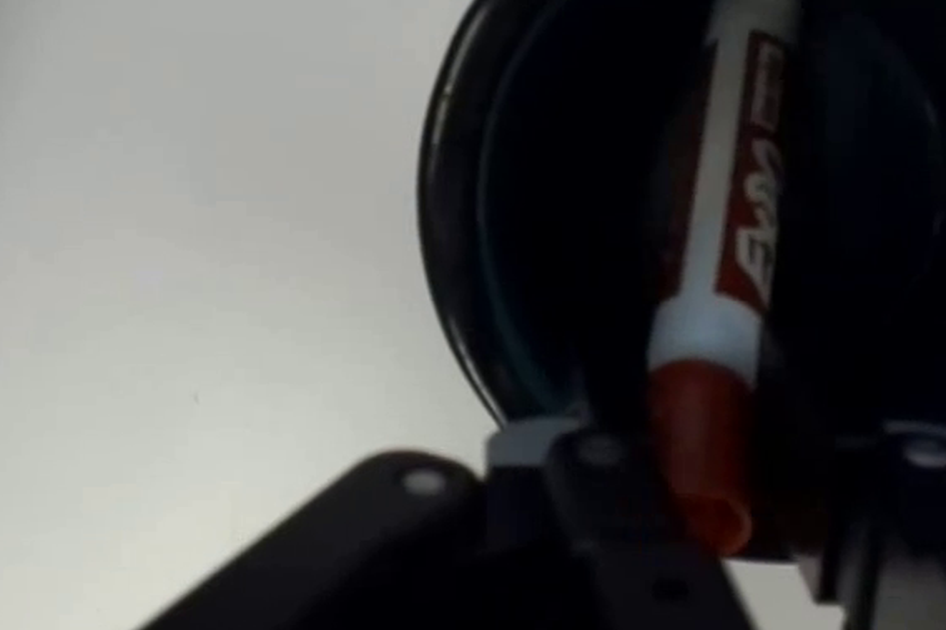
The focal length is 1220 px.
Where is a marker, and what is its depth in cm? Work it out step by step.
Pixel: (702, 338)
Endpoints: (666, 258), (774, 268)
Span in the image = √((774 − 666)² + (268 − 258)²) = 108 px
Real span ≈ 1.6 cm
Depth = focal length × real span / span in the image = 1220 × 1.6 / 108 = 18.1 cm
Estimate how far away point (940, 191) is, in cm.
21.7
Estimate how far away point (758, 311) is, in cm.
17.9
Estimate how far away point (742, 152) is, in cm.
19.4
